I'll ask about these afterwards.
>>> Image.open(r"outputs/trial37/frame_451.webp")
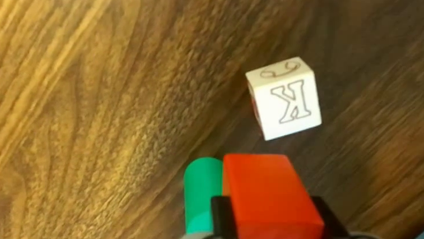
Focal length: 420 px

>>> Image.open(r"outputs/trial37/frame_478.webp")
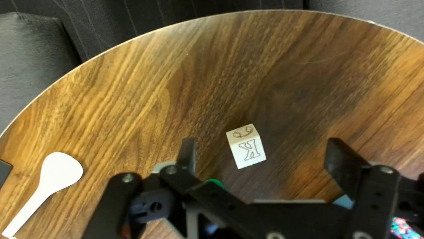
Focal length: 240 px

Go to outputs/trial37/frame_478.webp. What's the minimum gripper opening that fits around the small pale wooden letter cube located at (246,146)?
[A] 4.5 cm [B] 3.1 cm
[B]
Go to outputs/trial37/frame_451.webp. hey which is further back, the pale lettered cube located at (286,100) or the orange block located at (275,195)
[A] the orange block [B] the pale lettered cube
[B]
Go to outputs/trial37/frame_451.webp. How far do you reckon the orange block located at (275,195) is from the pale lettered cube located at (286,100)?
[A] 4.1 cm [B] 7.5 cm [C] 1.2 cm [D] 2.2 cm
[B]
